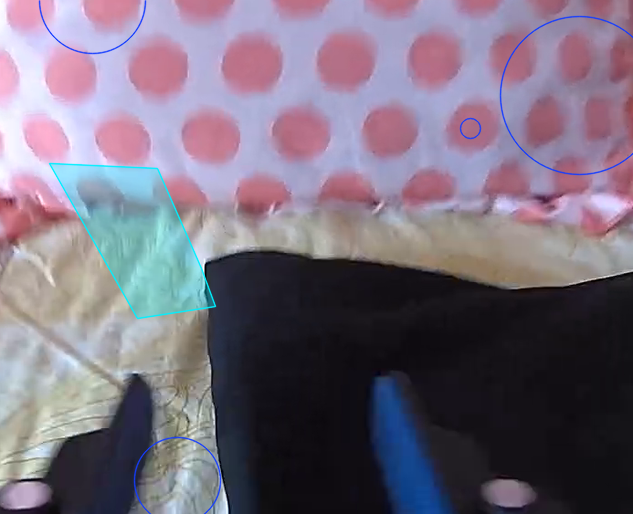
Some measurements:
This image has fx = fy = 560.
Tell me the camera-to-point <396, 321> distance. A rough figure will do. About 0.20 metres from the camera.
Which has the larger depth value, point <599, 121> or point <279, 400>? Point <599, 121>, it's more distant.
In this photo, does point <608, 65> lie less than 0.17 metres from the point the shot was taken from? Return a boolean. false
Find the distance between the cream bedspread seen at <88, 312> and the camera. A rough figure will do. Estimated at 0.25 metres.
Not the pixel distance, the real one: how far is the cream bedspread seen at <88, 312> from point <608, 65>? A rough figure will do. Approximately 0.31 metres.
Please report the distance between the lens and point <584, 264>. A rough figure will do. Depth: 0.29 metres.
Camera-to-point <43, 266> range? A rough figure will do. About 0.27 metres.
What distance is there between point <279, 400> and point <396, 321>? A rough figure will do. Close to 0.06 metres.
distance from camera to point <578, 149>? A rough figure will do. 0.29 metres, roughly.
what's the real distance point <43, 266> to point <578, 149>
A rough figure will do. Around 0.30 metres, point to point.
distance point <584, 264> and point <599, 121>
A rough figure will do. Straight line: 0.08 metres.
